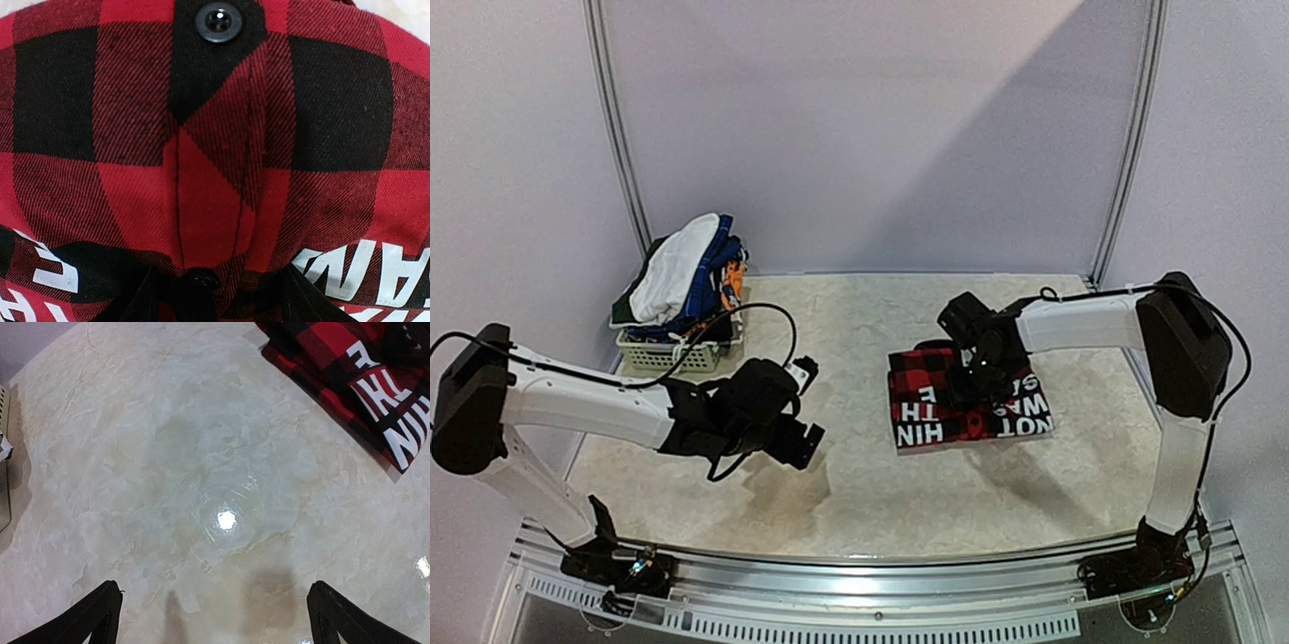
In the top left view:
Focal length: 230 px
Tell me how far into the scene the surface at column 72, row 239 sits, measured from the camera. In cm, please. Looks like 7.4 cm.
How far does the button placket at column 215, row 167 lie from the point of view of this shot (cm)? The depth is 6.6 cm.
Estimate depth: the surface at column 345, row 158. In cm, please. Close to 6.6 cm.
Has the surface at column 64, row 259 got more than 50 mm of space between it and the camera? Yes
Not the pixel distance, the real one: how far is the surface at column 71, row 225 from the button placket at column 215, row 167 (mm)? Straight line: 58 mm.
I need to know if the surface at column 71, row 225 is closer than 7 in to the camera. Yes
